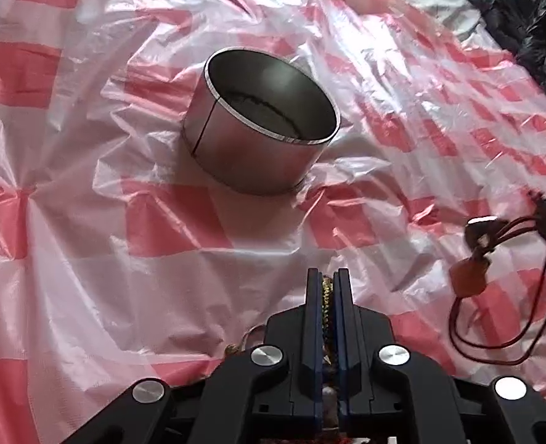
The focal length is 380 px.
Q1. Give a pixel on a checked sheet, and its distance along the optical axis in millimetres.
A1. x=14, y=152, 185 millimeters

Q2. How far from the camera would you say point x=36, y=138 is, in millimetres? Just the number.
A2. 195

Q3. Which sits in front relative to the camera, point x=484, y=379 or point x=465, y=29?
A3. point x=484, y=379

